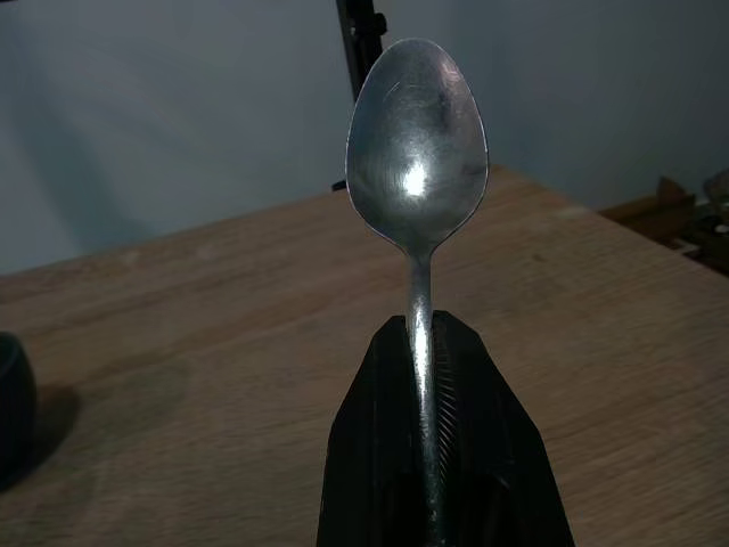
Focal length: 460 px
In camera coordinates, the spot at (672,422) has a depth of 21.5 cm.
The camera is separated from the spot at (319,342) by 31.3 cm.
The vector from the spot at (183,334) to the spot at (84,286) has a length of 17.3 cm.
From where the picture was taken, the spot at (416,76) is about 12.2 cm away.
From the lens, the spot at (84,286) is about 44.7 cm away.
